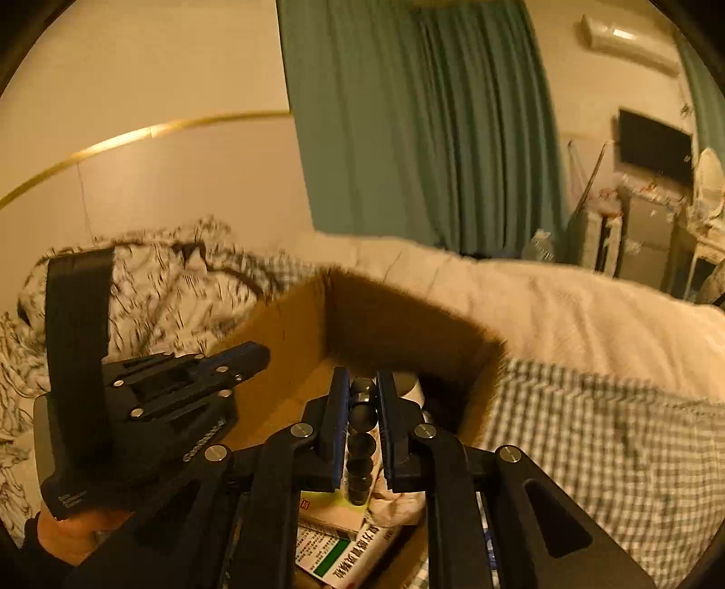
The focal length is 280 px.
I want the one farther from the camera, the cream blanket seen at (567, 308) or the point at (431, 136).
1) the point at (431, 136)
2) the cream blanket seen at (567, 308)
1
Say the depth of the point at (412, 487).
1) 65 mm
2) 37 mm
3) 197 mm
4) 113 mm
1
How far into the scene is the point at (325, 348), counting from the camera?
1) 564 mm
2) 383 mm
2
Can you tell how far the point at (538, 139) is from the camera?
1) 818 mm
2) 448 mm
3) 1492 mm
4) 246 mm
3
How far off is the point at (462, 101) from whoever took this picture?
1) 1697 mm
2) 2471 mm
3) 1166 mm
1
How far away from the viewer does the point at (322, 189) sit?
1) 1914 mm
2) 1006 mm
3) 529 mm
2
What depth would a depth sensor at the camera report for the point at (259, 256)?
1) 534 mm
2) 846 mm
3) 337 mm
4) 1341 mm
1
